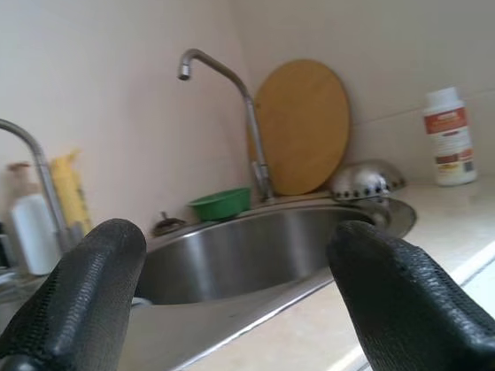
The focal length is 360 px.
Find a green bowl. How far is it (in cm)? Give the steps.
Pixel: (224, 204)
Edges: (196, 212), (250, 198)
Apparent size = √((250 - 196)² + (212 - 198)²) = 56 px
True size ≈ 11.5 cm
Distance from the camera = focal length × true size / apparent size = 360 × 11.5 / 56 = 73.9 cm
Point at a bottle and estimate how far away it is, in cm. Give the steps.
Pixel: (444, 113)
Edges: (440, 90), (458, 184)
Apparent size = √((458 - 440)² + (184 - 90)²) = 96 px
True size ≈ 13.0 cm
Distance from the camera = focal length × true size / apparent size = 360 × 13.0 / 96 = 48.8 cm
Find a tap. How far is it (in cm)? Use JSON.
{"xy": [185, 69], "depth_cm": 63.2}
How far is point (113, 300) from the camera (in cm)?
7.6
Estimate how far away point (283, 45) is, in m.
0.777
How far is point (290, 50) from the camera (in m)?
0.764
